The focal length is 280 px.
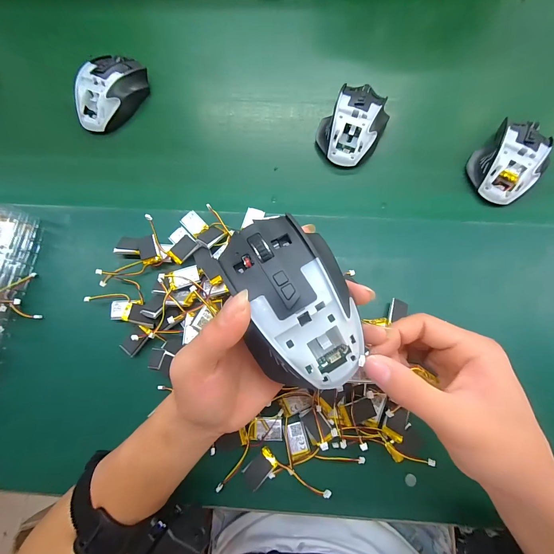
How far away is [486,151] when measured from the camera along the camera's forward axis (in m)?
0.34

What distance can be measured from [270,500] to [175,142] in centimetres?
42.7

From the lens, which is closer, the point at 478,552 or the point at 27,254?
the point at 478,552

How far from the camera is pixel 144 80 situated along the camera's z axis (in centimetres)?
39.4

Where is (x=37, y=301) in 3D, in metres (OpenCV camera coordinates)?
(-0.271, 0.028, 0.321)

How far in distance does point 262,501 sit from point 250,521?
0.432 ft

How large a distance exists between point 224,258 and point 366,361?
4.47 inches

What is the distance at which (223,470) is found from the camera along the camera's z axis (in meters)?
0.27

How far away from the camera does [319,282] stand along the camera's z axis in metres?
0.17

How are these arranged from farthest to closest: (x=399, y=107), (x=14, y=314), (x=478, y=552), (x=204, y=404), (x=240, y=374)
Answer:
(x=399, y=107) > (x=14, y=314) > (x=478, y=552) > (x=240, y=374) > (x=204, y=404)

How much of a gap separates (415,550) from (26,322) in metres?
0.51

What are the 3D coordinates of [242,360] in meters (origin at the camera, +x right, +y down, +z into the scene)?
(-0.024, 0.059, 0.199)

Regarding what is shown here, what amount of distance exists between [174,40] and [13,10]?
25.9 centimetres

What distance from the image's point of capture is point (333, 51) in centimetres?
60.7

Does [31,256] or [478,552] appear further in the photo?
[31,256]

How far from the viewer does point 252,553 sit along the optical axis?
32.5 cm

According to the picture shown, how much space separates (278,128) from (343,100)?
88 millimetres

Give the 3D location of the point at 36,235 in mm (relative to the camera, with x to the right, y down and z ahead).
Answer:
(-281, -48, 333)

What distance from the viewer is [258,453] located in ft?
0.88

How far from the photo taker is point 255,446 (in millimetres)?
268

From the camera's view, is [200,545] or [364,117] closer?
[200,545]

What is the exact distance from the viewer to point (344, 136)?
350mm

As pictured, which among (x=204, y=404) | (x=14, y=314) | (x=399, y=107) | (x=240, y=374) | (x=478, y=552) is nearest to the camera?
(x=204, y=404)
